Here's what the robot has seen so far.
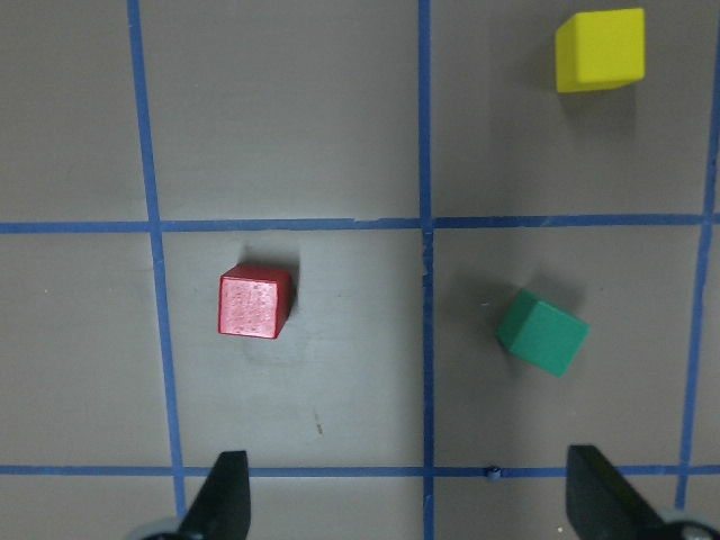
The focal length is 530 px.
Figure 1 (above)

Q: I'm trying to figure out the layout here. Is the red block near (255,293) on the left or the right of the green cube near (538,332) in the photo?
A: left
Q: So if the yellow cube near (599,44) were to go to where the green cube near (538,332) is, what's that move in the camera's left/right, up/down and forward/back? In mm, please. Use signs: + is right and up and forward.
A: (-31, -216, 42)
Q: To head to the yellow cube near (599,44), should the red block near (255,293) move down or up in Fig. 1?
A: up
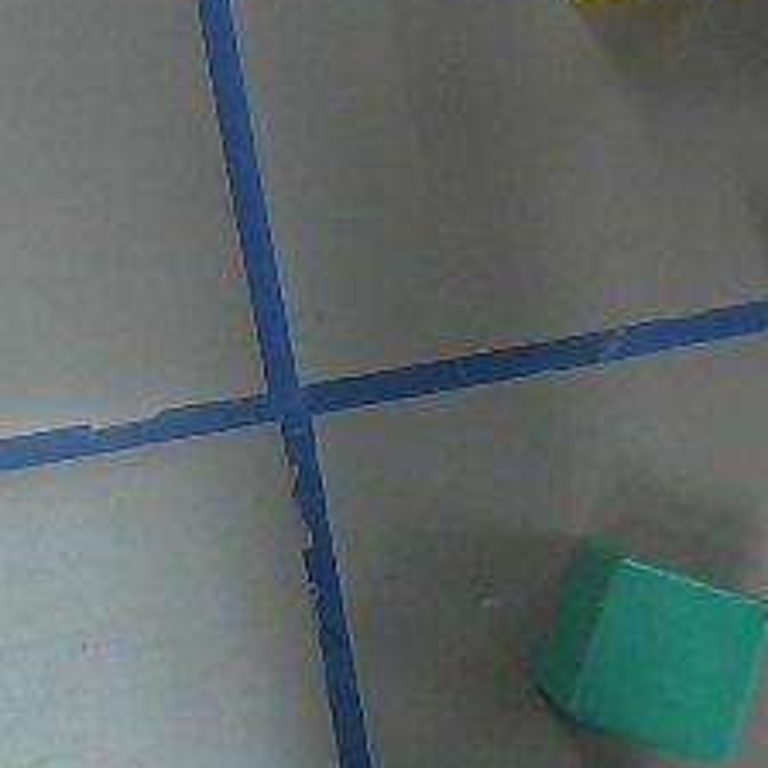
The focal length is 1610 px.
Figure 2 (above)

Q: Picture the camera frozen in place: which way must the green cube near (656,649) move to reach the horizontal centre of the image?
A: left
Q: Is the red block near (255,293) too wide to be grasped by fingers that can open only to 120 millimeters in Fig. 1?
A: No.
